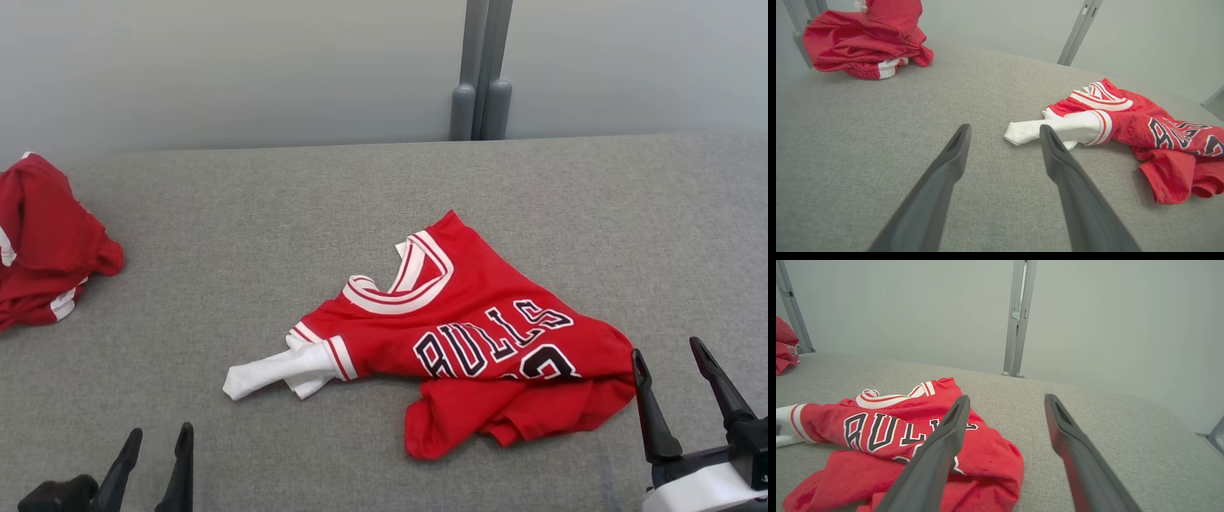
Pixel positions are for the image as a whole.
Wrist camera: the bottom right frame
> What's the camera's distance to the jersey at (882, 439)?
19.9 cm
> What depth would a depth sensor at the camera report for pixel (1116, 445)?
29.6 cm
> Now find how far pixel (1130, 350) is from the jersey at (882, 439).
83.1 cm
